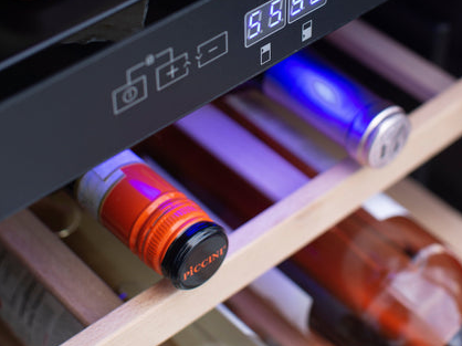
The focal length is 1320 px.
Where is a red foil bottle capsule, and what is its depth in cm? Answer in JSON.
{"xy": [154, 219], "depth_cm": 58.7}
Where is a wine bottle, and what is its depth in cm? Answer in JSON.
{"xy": [338, 107], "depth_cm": 68.6}
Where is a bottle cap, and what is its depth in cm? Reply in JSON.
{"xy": [180, 240], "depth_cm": 57.8}
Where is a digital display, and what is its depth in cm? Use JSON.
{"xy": [279, 12], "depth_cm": 56.6}
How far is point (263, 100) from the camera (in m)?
0.746
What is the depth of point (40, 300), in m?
0.657
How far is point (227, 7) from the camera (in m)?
0.542
